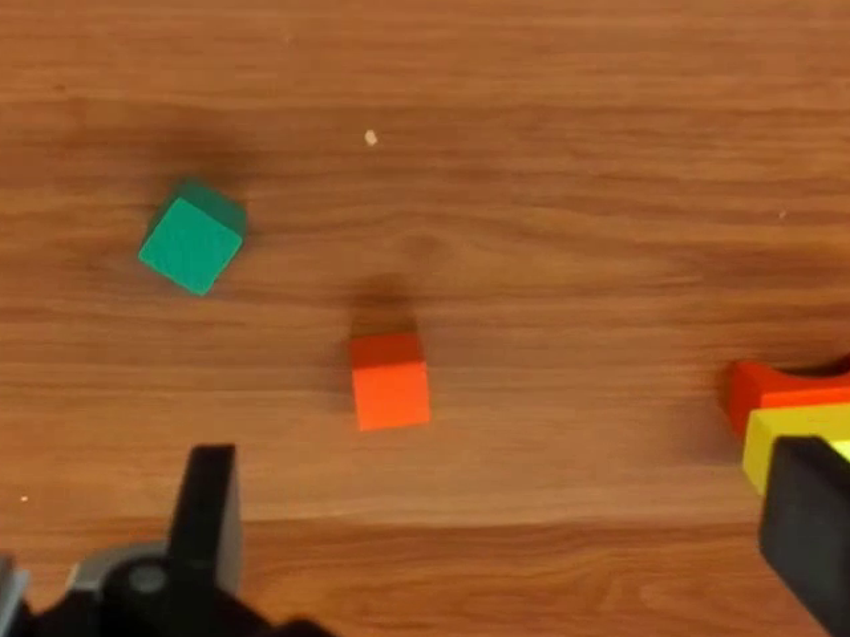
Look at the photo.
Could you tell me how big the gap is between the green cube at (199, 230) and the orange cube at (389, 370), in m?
0.066m.

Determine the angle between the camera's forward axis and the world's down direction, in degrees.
27 deg.

